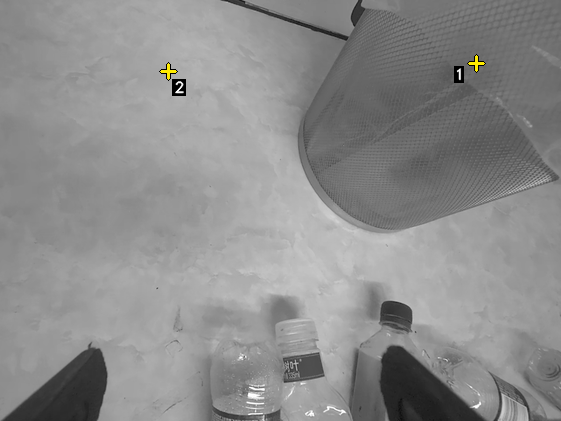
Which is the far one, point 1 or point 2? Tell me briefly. Looking at point 1 and point 2, the one further back is point 2.
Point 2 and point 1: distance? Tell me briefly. A straight line from point 2 to point 1 would be 33.0 cm long.
